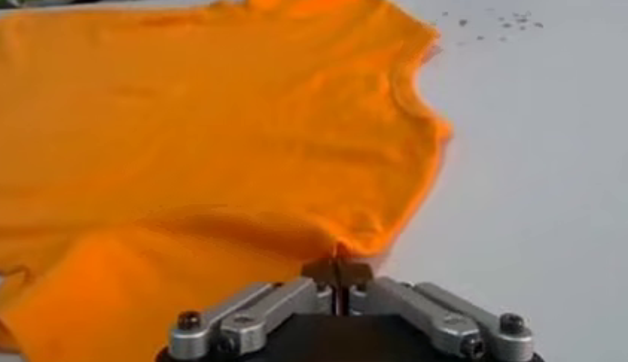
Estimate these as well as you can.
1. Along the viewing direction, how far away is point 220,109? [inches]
14.8
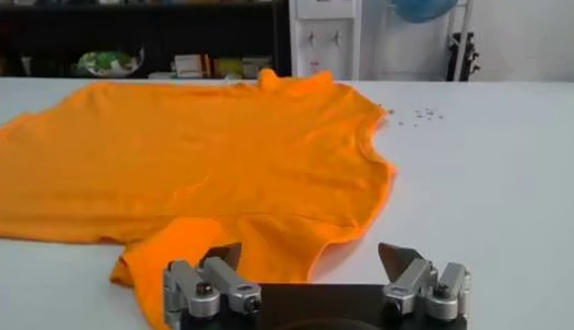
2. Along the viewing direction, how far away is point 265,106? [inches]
22.5
